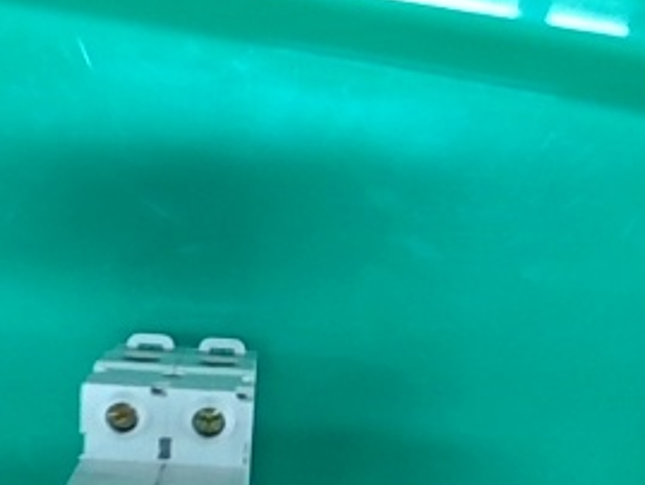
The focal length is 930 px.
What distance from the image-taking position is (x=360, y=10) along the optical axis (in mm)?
199

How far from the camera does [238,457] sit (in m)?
0.19

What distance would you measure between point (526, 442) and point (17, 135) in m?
0.15

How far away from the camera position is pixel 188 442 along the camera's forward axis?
193mm

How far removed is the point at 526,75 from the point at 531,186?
27 millimetres

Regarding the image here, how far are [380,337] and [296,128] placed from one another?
0.183ft

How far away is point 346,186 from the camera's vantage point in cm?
22.6

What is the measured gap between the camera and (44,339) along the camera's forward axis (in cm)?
23.0

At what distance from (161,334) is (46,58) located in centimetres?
7.2

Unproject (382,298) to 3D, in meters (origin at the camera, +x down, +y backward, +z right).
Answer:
(0.014, -0.231, 0.015)

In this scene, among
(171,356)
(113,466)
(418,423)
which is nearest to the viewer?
(113,466)

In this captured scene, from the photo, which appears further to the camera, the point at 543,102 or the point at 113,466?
the point at 543,102

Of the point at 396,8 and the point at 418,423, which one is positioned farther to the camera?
the point at 418,423

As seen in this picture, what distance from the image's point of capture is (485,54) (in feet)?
0.70

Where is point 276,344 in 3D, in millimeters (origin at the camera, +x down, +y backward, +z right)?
(25, -232, -12)

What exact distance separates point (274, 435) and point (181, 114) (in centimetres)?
8.4

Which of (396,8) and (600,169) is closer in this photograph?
(396,8)

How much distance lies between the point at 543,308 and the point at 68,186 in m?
0.12

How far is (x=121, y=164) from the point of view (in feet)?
0.73

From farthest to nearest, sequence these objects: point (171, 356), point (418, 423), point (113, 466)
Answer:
1. point (418, 423)
2. point (171, 356)
3. point (113, 466)

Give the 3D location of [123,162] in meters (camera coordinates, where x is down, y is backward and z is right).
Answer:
(-0.019, -0.224, -0.048)

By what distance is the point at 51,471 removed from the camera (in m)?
0.23

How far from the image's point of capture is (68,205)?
225 millimetres
